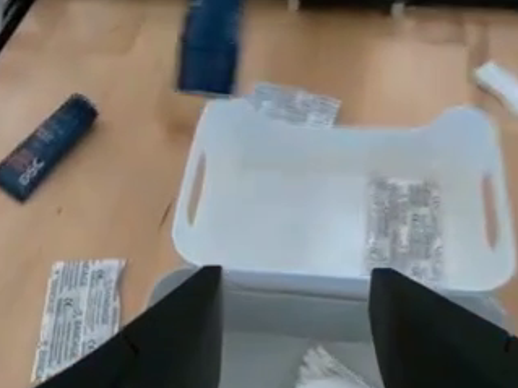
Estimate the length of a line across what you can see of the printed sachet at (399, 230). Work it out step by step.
Real size ≈ 5.3 cm
Edges: (367, 229), (440, 233)
Size in the image = √((440 − 367)² + (233 − 229)²) = 73 px
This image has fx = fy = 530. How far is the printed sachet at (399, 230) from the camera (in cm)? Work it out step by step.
Depth = focal length × real size / size in the image = 530 × 5.3 / 73 = 38.5 cm
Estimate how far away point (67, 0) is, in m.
0.59
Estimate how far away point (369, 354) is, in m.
0.34
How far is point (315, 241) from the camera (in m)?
0.39
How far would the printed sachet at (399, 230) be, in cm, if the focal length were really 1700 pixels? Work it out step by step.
Depth = focal length × real size / size in the image = 1700 × 5.3 / 73 = 123.4 cm
